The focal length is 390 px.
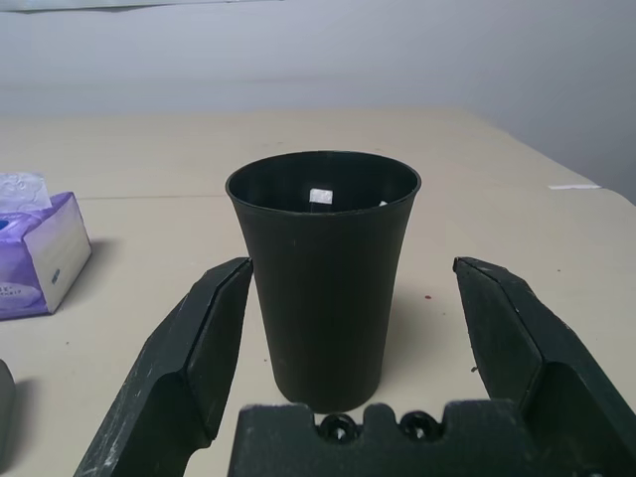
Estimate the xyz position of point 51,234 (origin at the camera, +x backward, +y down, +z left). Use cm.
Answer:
(-28.6, -0.4, 19.4)

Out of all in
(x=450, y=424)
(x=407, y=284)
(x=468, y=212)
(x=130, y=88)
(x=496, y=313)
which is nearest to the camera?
(x=450, y=424)

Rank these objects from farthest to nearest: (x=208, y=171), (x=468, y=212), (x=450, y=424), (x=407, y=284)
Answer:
1. (x=208, y=171)
2. (x=468, y=212)
3. (x=407, y=284)
4. (x=450, y=424)

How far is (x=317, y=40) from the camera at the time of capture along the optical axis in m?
1.029

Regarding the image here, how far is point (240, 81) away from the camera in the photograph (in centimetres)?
107.5

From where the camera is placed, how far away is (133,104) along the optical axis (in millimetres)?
1104

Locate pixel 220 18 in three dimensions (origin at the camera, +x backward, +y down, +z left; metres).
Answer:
(-1.004, -0.573, 0.244)

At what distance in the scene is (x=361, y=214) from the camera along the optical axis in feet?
0.474

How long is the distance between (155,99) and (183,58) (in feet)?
0.471

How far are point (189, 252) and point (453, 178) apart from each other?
352 mm

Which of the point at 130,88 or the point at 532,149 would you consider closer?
the point at 532,149

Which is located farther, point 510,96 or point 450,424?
point 510,96

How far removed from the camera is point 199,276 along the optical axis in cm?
31.8

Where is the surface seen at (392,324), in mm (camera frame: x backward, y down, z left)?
(-262, 57, -52)

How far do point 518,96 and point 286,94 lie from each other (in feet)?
2.166

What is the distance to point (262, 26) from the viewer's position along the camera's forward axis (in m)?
1.012

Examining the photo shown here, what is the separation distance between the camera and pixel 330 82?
1079 millimetres

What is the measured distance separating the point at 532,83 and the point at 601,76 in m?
0.195

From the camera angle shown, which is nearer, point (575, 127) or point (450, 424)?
point (450, 424)

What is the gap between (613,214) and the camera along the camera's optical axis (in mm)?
410

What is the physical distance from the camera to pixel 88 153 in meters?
0.688

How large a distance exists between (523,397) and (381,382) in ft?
0.464

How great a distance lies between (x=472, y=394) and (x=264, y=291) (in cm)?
12.6
